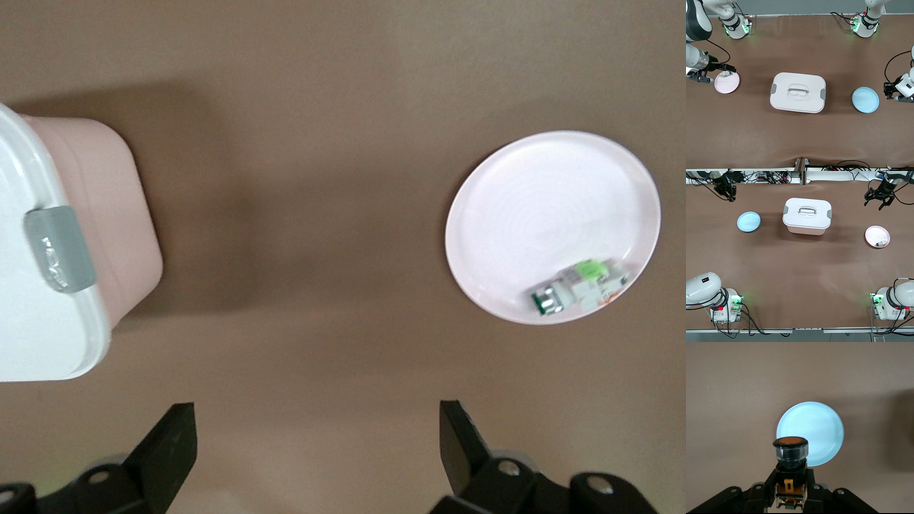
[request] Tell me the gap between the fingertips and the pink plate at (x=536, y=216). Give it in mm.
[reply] 312
